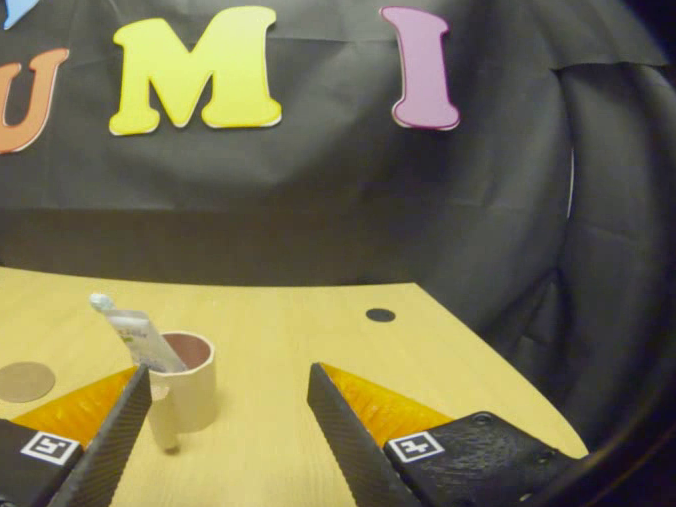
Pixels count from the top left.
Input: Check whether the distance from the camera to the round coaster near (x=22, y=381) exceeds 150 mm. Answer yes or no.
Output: Yes
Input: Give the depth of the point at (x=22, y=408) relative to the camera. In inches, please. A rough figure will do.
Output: 7 in
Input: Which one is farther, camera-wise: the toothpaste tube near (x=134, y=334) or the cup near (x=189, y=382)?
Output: The cup
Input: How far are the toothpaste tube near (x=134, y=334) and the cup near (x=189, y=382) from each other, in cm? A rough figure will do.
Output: 8 cm
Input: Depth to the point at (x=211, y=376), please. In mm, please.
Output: 258 mm
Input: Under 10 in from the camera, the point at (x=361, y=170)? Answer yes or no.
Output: No
